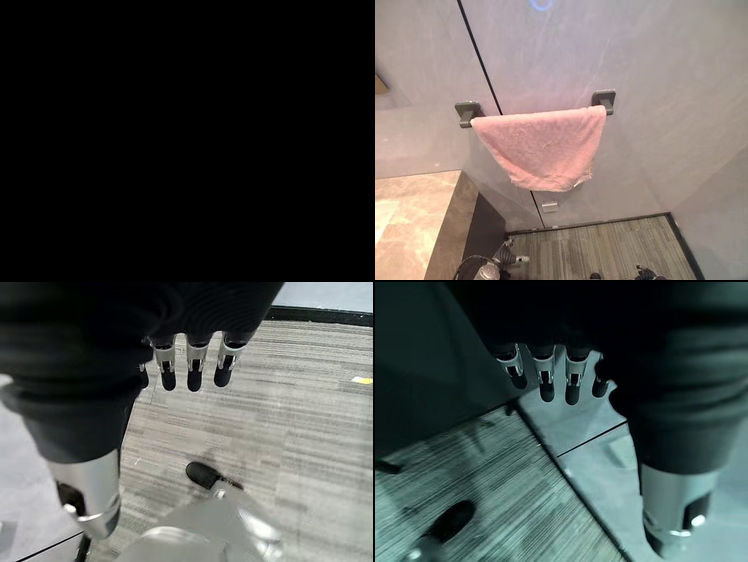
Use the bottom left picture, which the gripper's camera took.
Depth reading at point column 298, row 369? (in millimetres) Digits only.
Answer: 594
Can you estimate how far point column 207, row 484 is from point column 298, row 369? (in millimetres) Digits only.
Answer: 470
How much distance separates the camera from point column 289, row 518? (in millimetres) Digits only.
Answer: 544
